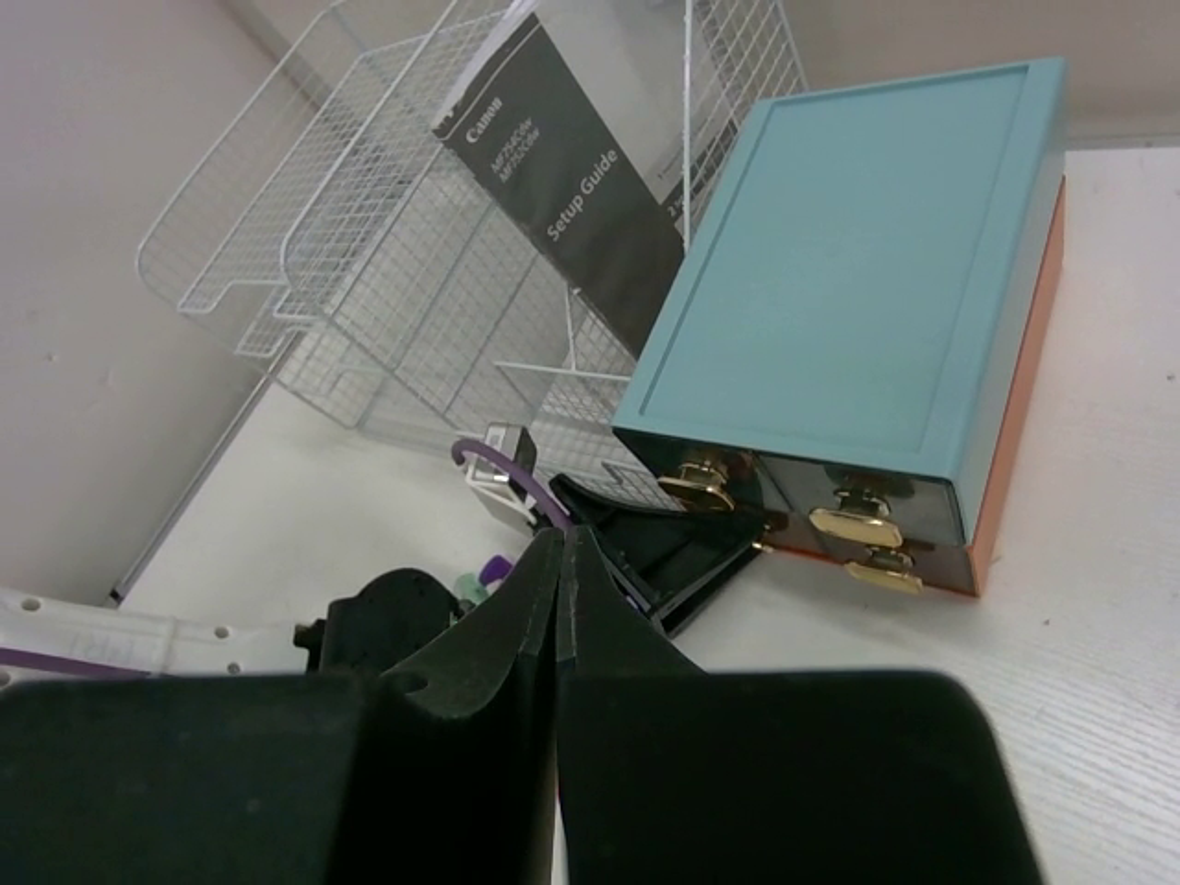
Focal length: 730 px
| width of the teal drawer box at 825,367 | 0.167 m |
